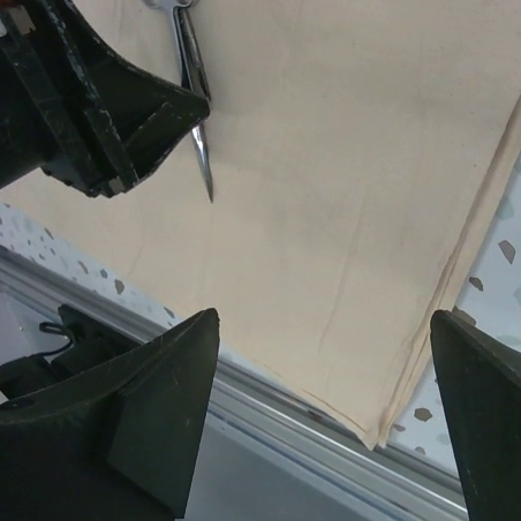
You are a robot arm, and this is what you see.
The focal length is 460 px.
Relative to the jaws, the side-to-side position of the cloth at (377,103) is 2.7 centimeters to the right.
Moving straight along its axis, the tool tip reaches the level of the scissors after 21.6 centimeters.
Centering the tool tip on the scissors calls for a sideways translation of 9.4 centimeters to the left.
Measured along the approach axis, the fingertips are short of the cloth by 13.4 centimeters.
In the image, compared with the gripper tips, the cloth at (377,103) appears higher.
